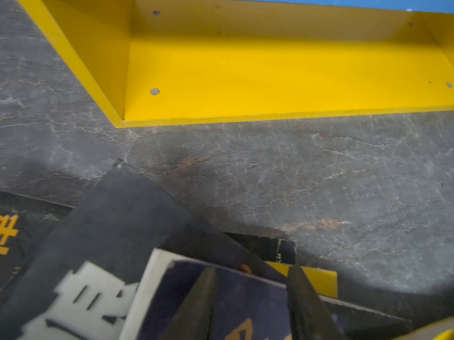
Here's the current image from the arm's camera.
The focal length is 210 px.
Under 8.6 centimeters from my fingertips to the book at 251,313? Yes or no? yes
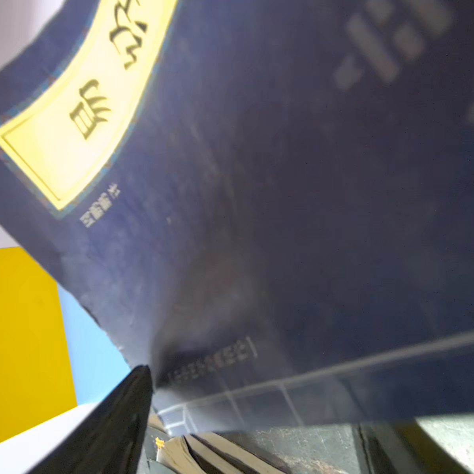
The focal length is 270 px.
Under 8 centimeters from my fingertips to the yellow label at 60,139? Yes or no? no
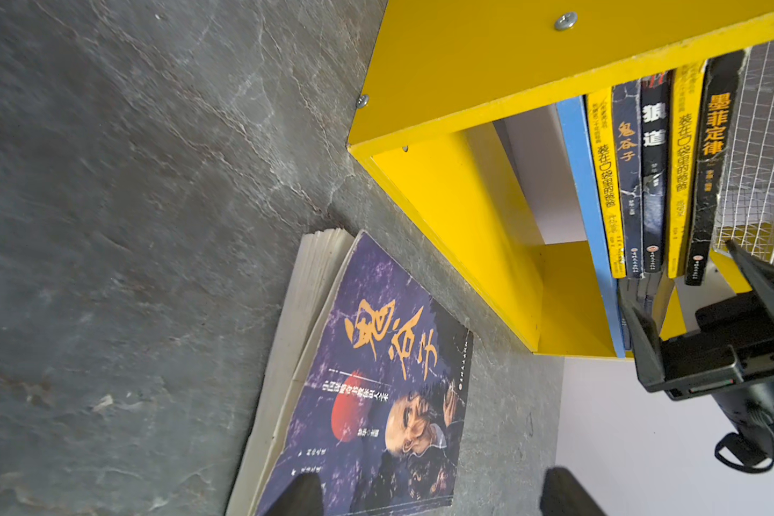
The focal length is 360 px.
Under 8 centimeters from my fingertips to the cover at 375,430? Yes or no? no
